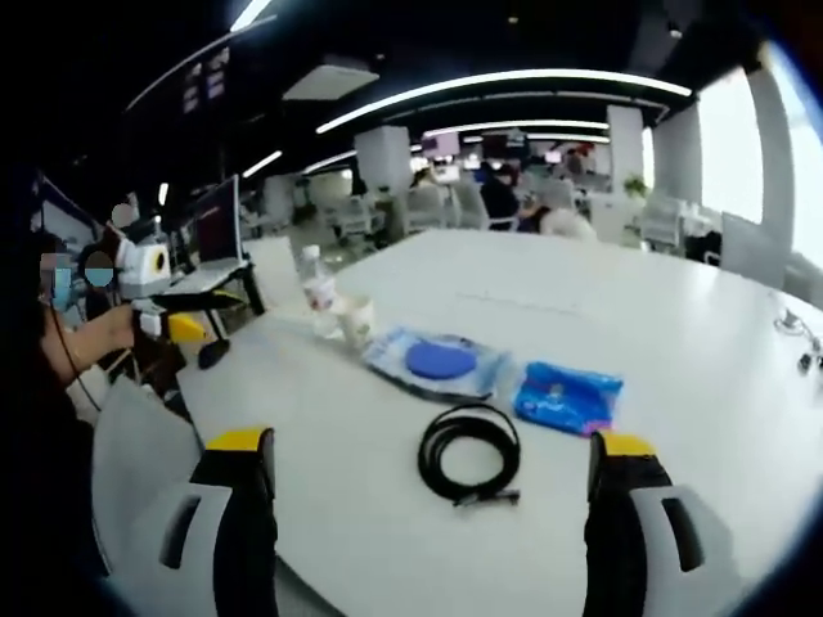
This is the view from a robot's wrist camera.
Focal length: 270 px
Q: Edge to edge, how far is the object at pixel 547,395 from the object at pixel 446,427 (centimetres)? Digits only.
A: 1.9
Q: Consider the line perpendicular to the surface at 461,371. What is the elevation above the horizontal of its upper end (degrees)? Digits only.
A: 89
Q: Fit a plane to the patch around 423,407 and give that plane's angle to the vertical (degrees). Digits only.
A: 90
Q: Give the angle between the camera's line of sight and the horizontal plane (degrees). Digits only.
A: 28
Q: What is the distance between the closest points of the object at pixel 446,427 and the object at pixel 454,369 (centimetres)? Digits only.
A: 1.0
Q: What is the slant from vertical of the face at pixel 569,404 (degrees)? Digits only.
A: 79
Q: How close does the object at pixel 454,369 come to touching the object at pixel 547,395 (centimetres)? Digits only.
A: 2.6
